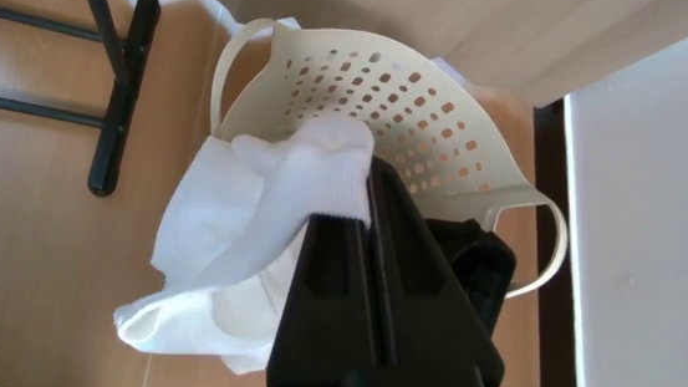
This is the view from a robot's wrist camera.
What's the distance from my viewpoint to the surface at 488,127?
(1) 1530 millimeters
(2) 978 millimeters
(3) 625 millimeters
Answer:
3
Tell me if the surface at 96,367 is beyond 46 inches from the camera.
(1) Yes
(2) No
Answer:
2
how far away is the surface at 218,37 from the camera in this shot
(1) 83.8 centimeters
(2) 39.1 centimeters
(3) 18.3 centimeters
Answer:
1
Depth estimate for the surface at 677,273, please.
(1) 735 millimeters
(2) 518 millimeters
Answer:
1
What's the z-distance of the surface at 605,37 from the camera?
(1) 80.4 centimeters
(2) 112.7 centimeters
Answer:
1
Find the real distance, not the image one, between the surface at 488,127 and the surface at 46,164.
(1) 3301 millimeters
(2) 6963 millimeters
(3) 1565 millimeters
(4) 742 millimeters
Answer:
4
